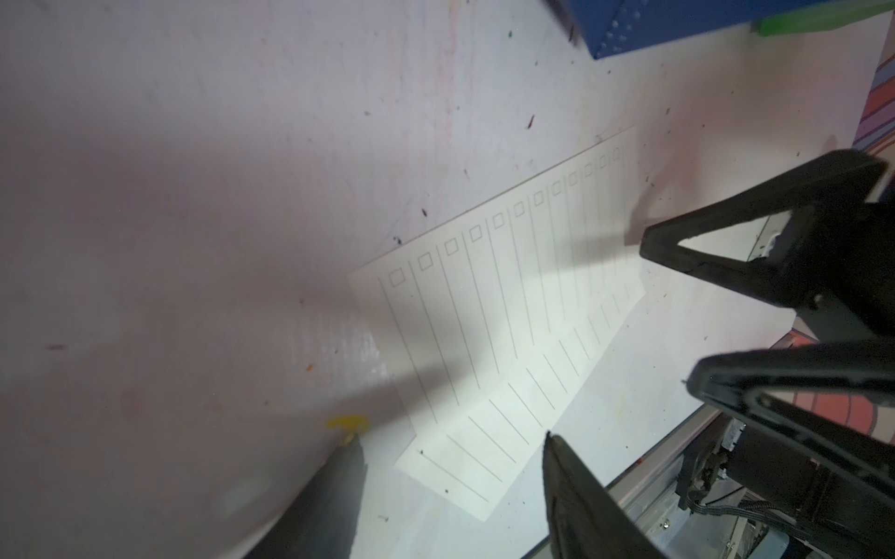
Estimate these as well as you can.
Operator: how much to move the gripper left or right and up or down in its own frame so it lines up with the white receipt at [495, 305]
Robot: right 0.7 in and up 1.1 in
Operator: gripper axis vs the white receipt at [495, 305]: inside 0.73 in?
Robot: no
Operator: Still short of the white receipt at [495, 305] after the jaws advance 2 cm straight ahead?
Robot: yes
